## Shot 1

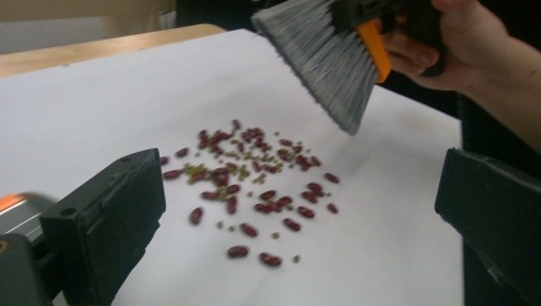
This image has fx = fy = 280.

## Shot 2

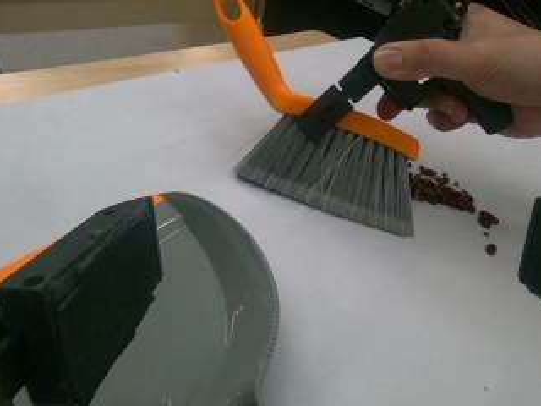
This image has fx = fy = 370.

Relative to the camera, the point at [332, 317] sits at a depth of 21 centimetres.
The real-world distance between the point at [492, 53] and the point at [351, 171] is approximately 12 centimetres.
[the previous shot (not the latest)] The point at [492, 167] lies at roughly 7 centimetres from the camera.
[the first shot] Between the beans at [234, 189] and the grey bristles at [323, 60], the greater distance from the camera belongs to the beans.
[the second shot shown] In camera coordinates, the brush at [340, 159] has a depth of 28 centimetres.
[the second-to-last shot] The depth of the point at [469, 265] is 25 centimetres.
